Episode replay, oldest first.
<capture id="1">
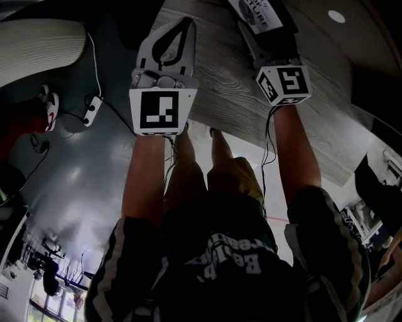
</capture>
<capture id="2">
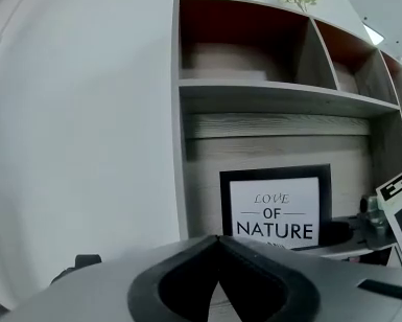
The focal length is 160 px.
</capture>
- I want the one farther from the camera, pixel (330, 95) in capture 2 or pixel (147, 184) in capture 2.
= pixel (147, 184) in capture 2
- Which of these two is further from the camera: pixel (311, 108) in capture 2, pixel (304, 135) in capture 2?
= pixel (304, 135) in capture 2
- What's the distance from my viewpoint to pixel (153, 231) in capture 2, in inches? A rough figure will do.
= 14
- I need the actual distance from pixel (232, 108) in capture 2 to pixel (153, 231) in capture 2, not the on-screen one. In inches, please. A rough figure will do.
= 13
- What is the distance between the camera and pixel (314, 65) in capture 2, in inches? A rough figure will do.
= 11
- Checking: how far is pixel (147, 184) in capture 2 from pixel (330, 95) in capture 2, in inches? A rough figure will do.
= 17
